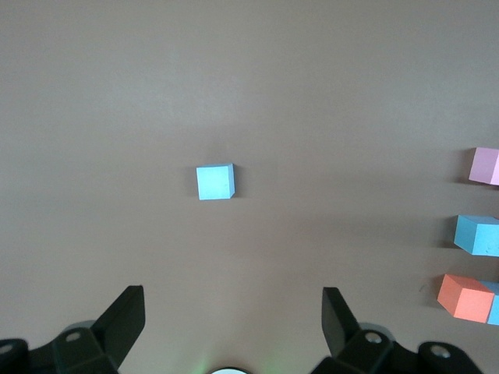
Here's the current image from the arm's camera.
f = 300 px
object width the light blue block located at column 215, row 178	6.5 centimeters
